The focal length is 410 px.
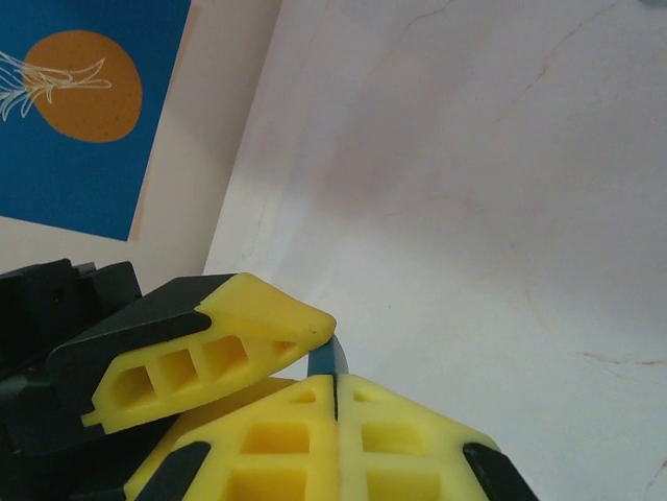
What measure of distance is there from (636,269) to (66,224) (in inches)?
29.11

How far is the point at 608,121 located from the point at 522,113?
49 mm

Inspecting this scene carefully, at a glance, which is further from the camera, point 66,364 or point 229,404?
point 229,404

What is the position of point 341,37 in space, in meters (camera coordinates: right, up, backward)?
(0.011, 0.236, -0.450)

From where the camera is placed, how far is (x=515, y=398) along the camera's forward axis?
0.20 m

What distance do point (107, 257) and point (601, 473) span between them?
72.7 cm

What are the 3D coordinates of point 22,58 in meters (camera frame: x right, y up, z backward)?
(-0.443, 0.275, -0.582)

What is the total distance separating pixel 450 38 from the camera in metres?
0.29

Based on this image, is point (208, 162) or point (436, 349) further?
point (208, 162)

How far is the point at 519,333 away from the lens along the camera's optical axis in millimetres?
201

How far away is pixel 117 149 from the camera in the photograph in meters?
0.66

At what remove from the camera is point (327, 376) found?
0.09m

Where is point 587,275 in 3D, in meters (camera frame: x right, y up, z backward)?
(0.113, -0.011, -0.180)

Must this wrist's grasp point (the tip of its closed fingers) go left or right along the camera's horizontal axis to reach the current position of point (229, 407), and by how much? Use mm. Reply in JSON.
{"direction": "left", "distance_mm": 35}

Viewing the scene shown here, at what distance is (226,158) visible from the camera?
73.2 centimetres

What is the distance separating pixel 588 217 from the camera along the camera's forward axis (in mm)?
185

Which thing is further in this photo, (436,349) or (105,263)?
(105,263)

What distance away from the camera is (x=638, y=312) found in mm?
160

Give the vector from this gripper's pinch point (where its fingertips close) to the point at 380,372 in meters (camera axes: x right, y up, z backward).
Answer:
(0.032, -0.049, -0.185)

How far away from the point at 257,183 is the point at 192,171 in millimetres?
202

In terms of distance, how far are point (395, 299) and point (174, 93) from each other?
57.7 centimetres

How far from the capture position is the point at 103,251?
0.69m

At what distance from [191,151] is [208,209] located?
4.11 inches

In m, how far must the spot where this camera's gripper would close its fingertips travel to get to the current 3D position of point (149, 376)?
0.05

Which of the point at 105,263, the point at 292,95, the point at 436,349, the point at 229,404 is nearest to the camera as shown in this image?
the point at 229,404

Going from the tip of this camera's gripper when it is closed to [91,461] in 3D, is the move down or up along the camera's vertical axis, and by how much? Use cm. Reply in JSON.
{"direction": "down", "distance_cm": 2.9}

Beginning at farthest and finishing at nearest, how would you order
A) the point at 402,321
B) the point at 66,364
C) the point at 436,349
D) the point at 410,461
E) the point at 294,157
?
the point at 294,157
the point at 402,321
the point at 436,349
the point at 66,364
the point at 410,461
